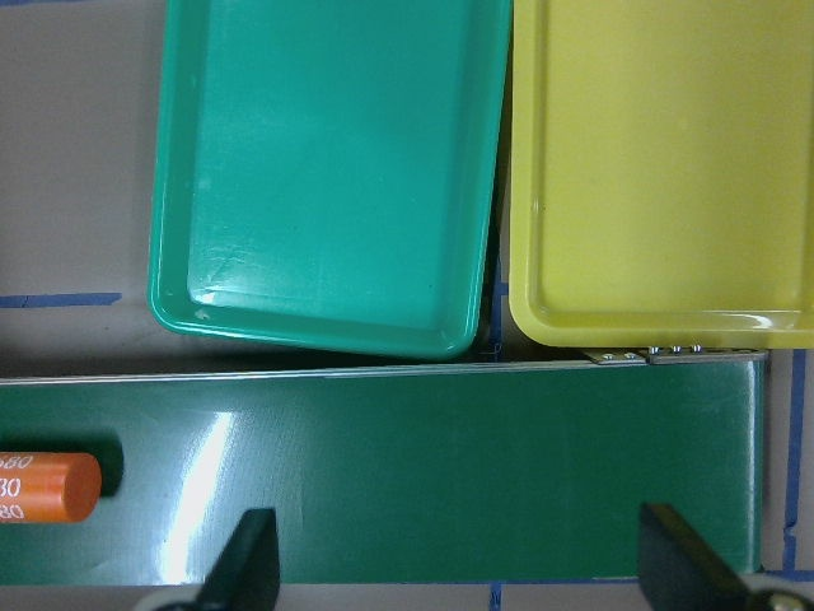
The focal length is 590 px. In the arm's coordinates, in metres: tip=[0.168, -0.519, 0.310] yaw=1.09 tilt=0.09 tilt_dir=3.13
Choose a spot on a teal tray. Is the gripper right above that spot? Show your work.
Teal tray: pixel (328, 127)
Spot straight below the gripper: (443, 380)
Error right in the picture ≈ -0.085 m
Error up in the picture ≈ 0.188 m
Picture right, in the arm's axes = (cos(yaw), sin(yaw)) = (cos(1.09), sin(1.09)) = (0.462, 0.887)
Picture up, in the arm's axes = (-sin(yaw), cos(yaw)) = (-0.887, 0.462)
Move = error right · picture right + error up · picture up = -0.085 · (0.462, 0.887) + 0.188 · (-0.887, 0.462) = (-0.206, 0.011) m
Goal = tip + move = (0.168, -0.519) + (-0.206, 0.011) = (-0.038, -0.508) m
Distance to move = √((-0.206)² + 0.011²) = 0.206 m
Lined up (within 0.02 m)? 0.206 ≥ 0.02, so no
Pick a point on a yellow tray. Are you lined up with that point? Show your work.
Yellow tray: pixel (663, 223)
Spot straight below the gripper: (443, 380)
Error right in the picture ≈ 0.171 m
Error up in the picture ≈ 0.108 m
Picture right, in the arm's axes = (cos(yaw), sin(yaw)) = (cos(1.09), sin(1.09)) = (0.462, 0.887)
Picture up, in the arm's axes = (-sin(yaw), cos(yaw)) = (-0.887, 0.462)
Move = error right · picture right + error up · picture up = 0.171 · (0.462, 0.887) + 0.108 · (-0.887, 0.462) = (-0.017, 0.202) m
Goal = tip + move = (0.168, -0.519) + (-0.017, 0.202) = (0.151, -0.317) m
Distance to move = √((-0.017)² + 0.202²) = 0.203 m
Lined up (within 0.02 m)? 0.203 ≥ 0.02, so no
